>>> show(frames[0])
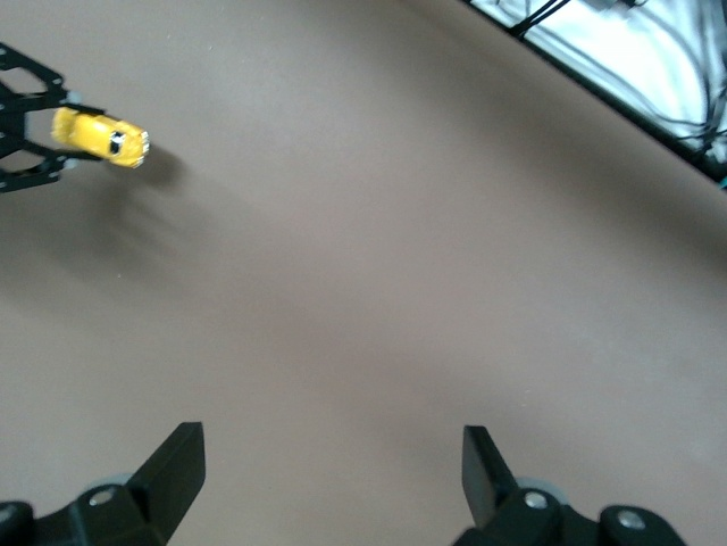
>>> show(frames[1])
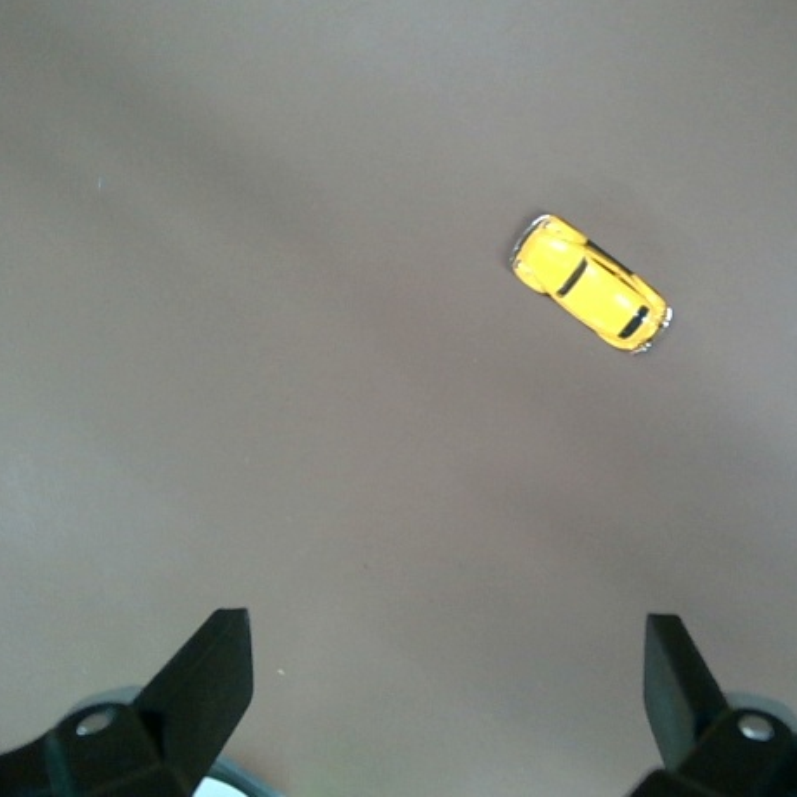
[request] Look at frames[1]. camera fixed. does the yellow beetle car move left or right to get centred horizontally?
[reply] left
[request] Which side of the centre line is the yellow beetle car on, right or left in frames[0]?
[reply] left
